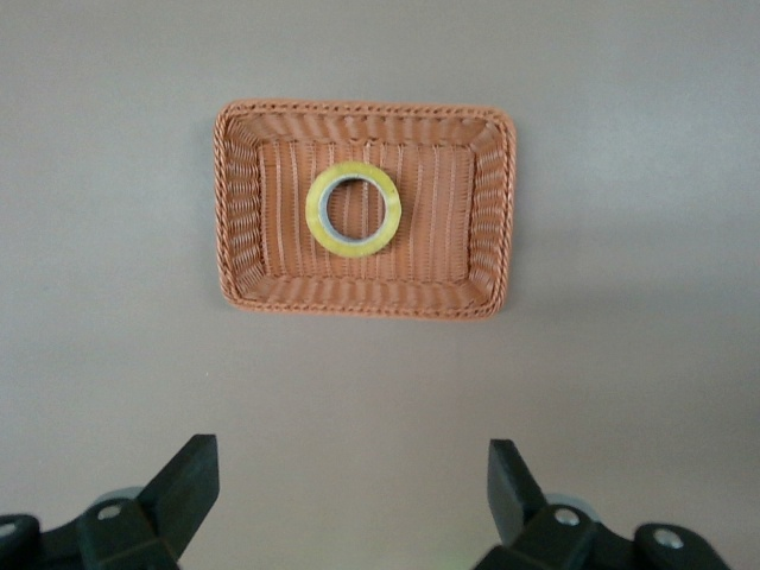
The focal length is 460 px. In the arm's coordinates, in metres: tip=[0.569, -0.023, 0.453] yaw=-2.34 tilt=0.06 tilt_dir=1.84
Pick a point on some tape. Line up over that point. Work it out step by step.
Tape: at (344, 246)
Spot straight below the gripper: (386, 290)
Error right in the image ≈ -0.049 m
Error up in the image ≈ 0.058 m
Image right, in the arm's axes = (cos(yaw), sin(yaw)) = (cos(-2.34), sin(-2.34)) = (-0.696, -0.718)
Image up, in the arm's axes = (-sin(yaw), cos(yaw)) = (0.718, -0.696)
Move = error right * image right + error up * image up = -0.049 * (-0.696, -0.718) + 0.058 * (0.718, -0.696) = (0.076, -0.005) m
Goal = tip + move = (0.569, -0.023) + (0.076, -0.005) = (0.645, -0.028) m
Distance to move = sqrt(0.076^2 + (-0.005)^2) = 0.076 m
Lined up before moving (within 0.02 m)? 0.076 >= 0.02, so no
